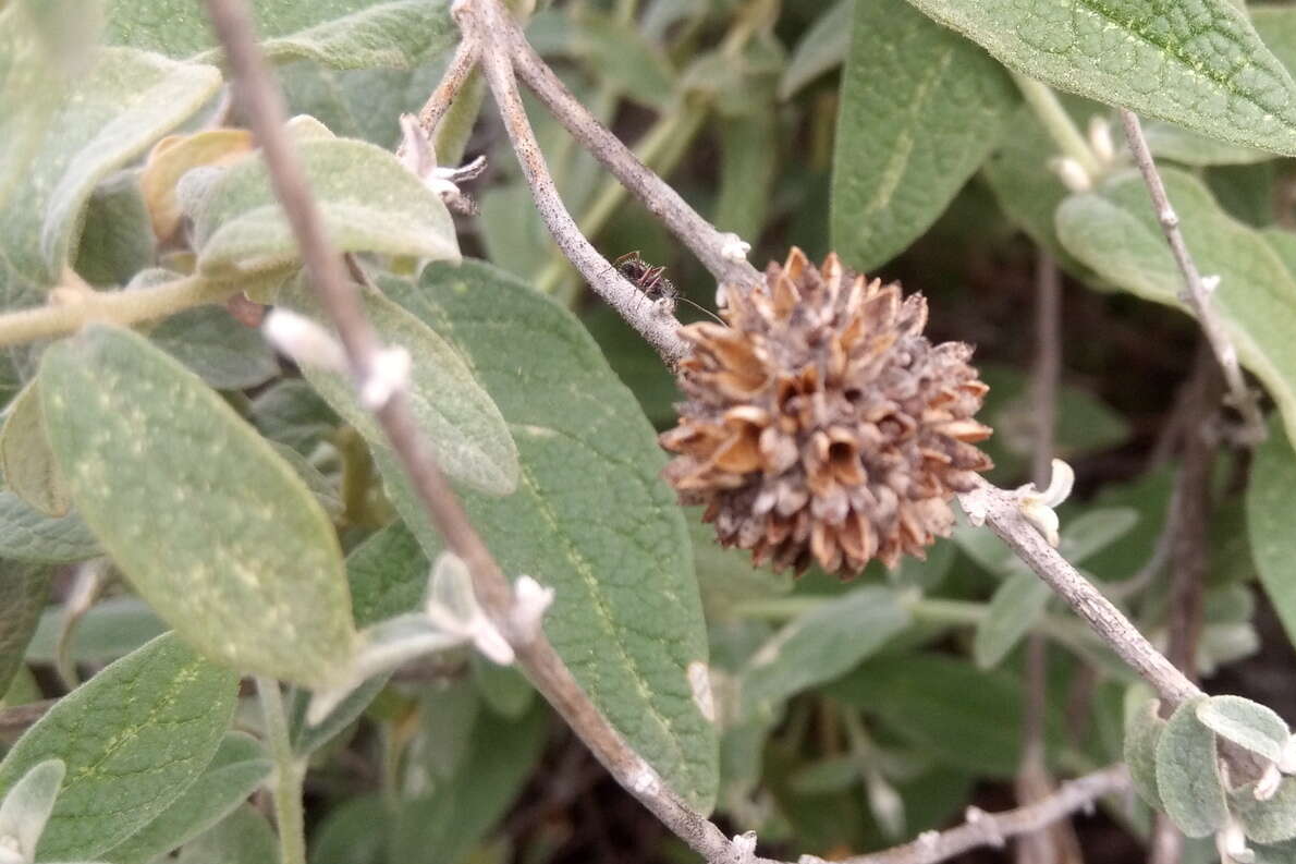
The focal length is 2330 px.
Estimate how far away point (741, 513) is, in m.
0.100
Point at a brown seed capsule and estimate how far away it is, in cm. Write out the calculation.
Location: (826, 421)
Edge pixels: (687, 327), (951, 522)
Apparent span = √((951 - 687)² + (522 - 327)²) = 328 px
True span ≈ 1.4 cm
Depth = focal length · true span / apparent span = 2330 · 1.4 / 328 = 9.9 cm
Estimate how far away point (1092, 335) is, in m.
0.199
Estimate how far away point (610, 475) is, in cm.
11.2
